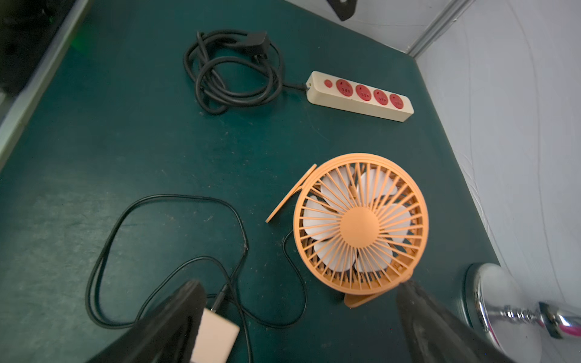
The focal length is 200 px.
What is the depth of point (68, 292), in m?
0.171
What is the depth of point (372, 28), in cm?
57.2
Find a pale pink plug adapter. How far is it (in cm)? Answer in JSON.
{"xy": [216, 336], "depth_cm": 18.1}
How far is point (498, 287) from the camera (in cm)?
36.8
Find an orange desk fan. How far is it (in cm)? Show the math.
Location: (359, 224)
Endpoints: (312, 273), (406, 173)
Size in the image = sqrt((406 - 312)**2 + (273 - 173)**2) = 137 px
Physical size ~ 12.2 cm
Distance from the camera = focal length * physical size / size in the image = 200 * 12.2 / 137 = 17.8 cm
